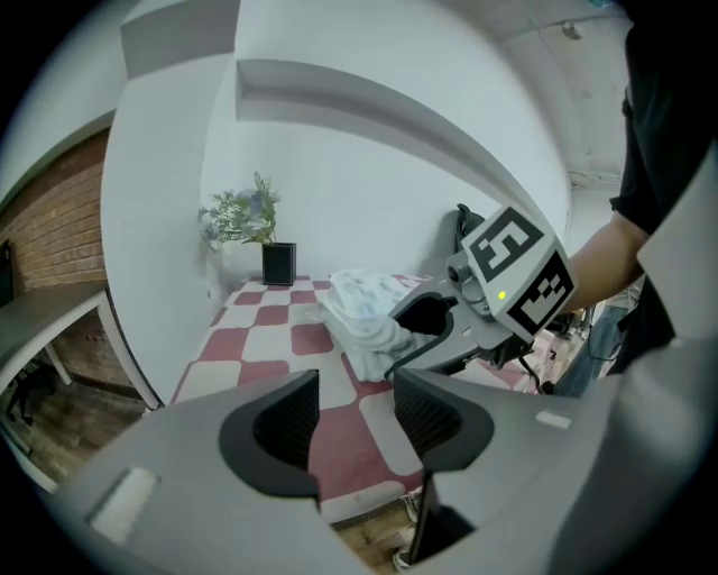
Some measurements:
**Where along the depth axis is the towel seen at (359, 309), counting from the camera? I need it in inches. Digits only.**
8.3

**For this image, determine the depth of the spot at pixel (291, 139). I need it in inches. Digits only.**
18.5

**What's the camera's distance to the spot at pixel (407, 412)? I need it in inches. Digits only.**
3.0

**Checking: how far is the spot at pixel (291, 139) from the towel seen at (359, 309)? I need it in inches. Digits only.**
26.0

